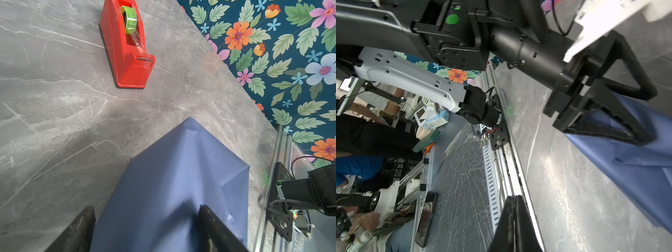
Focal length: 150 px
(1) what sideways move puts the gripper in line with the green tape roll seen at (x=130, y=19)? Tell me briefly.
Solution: From here, 1.0 inches left.
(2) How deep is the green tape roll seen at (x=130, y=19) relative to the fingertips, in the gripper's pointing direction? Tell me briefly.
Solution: Close to 9.5 inches.
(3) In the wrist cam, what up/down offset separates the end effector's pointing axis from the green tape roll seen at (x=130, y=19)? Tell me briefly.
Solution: Looks like 5.4 inches up.
